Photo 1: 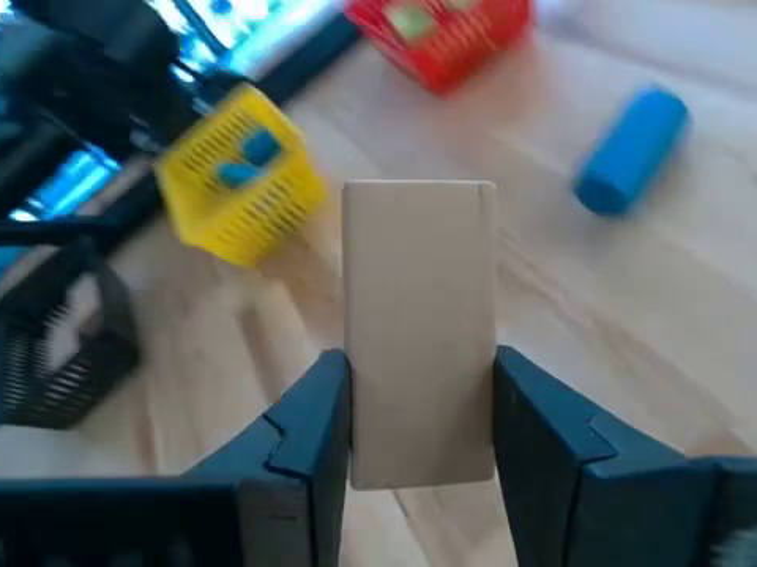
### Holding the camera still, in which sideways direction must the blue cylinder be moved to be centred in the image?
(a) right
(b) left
b

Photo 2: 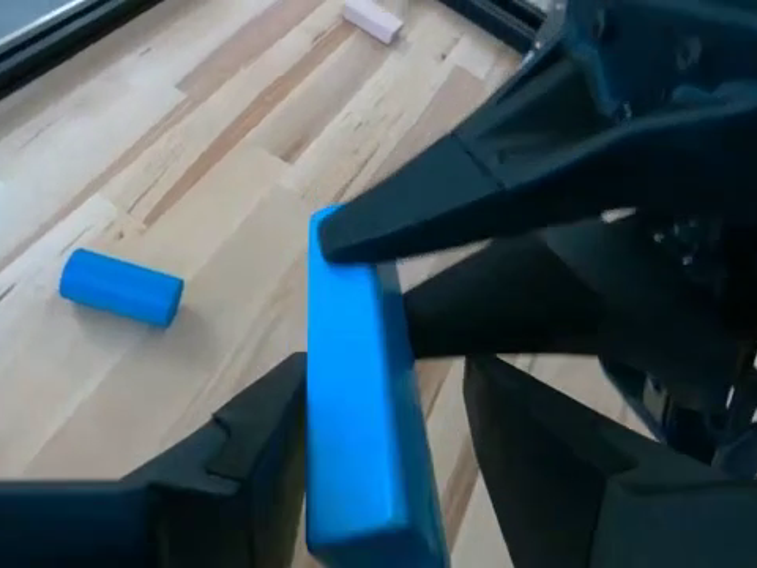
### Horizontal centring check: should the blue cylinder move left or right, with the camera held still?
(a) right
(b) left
a

